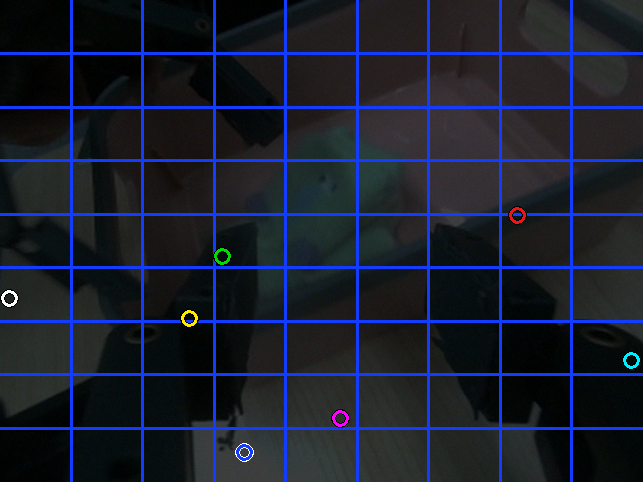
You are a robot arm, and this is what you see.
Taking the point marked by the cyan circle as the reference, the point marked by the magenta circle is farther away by 5.9 in.
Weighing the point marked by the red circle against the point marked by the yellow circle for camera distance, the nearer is the point marked by the yellow circle.
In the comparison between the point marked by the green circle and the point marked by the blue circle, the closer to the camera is the point marked by the green circle.
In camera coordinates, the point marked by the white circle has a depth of 11.4 in.
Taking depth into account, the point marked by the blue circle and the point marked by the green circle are 6.4 in apart.
